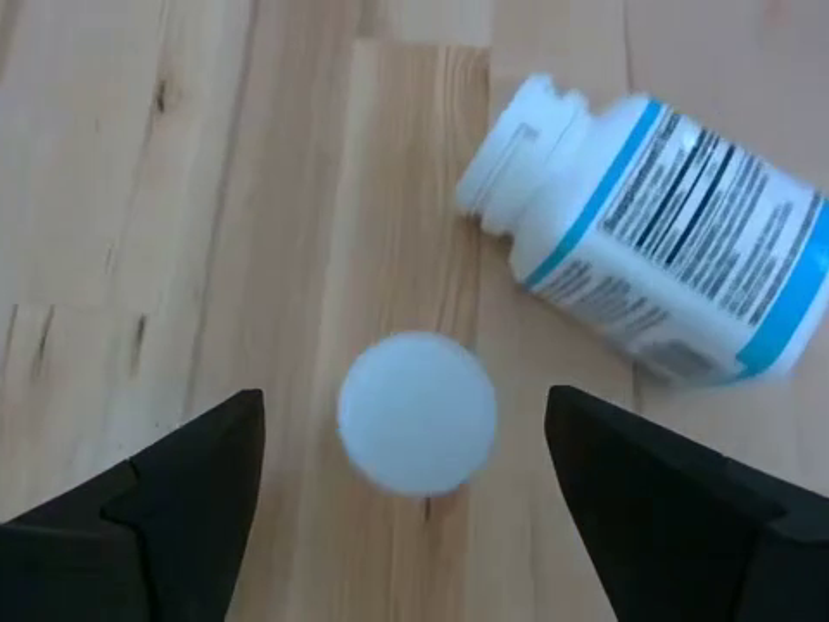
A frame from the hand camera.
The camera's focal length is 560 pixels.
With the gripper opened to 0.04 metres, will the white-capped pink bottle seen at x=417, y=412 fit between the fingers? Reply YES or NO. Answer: YES
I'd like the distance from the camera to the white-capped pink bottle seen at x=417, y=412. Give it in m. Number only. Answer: 0.091
